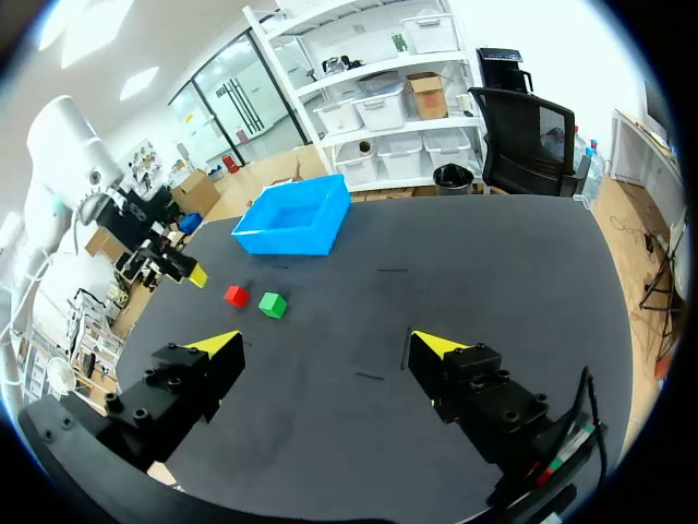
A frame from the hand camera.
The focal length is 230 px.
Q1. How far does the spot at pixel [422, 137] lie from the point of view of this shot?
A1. 136.2 centimetres.

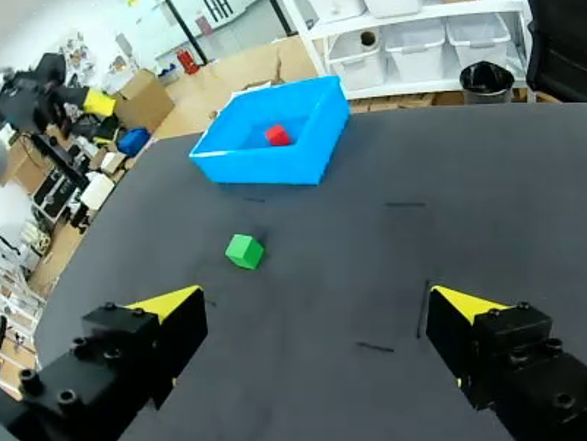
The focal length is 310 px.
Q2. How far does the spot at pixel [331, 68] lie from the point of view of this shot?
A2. 153.5 centimetres.

